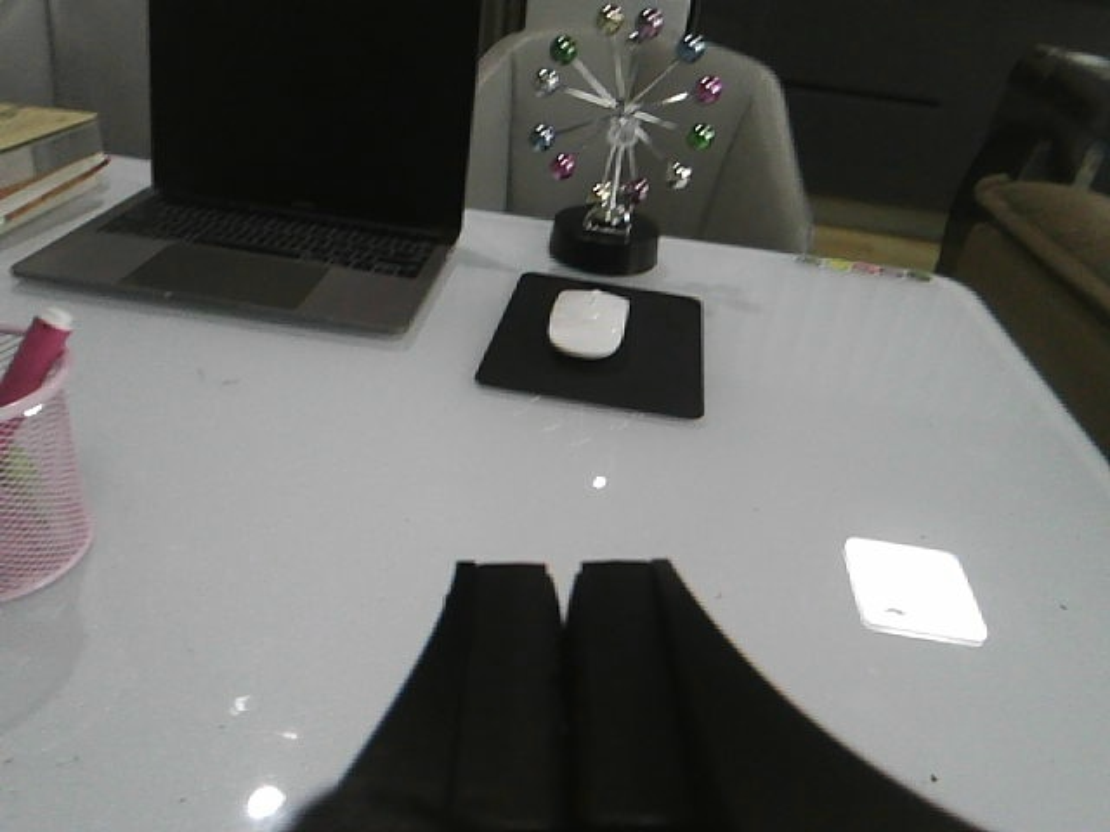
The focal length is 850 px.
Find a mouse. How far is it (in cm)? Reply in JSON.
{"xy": [587, 321], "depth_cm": 64.1}
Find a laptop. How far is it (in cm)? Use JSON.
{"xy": [302, 200], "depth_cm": 80.2}
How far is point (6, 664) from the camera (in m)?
0.37
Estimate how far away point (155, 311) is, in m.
0.65
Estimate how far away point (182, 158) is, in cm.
80.1
